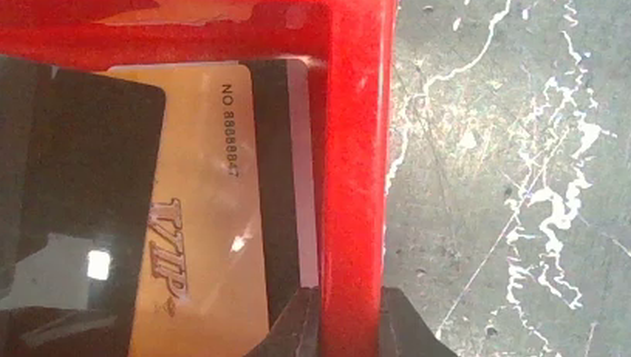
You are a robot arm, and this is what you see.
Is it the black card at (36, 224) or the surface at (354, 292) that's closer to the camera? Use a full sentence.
Of the surface at (354, 292) and the black card at (36, 224), the one nearer the lens is the surface at (354, 292).

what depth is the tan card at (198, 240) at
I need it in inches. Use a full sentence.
The camera is separated from the tan card at (198, 240) by 7.4 inches.

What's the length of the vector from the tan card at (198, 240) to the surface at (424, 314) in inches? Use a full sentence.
As the crow flies, the tan card at (198, 240) to the surface at (424, 314) is 2.8 inches.

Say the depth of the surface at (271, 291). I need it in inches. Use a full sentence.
Relative to the camera, the surface at (271, 291) sits at a depth of 7.4 inches.

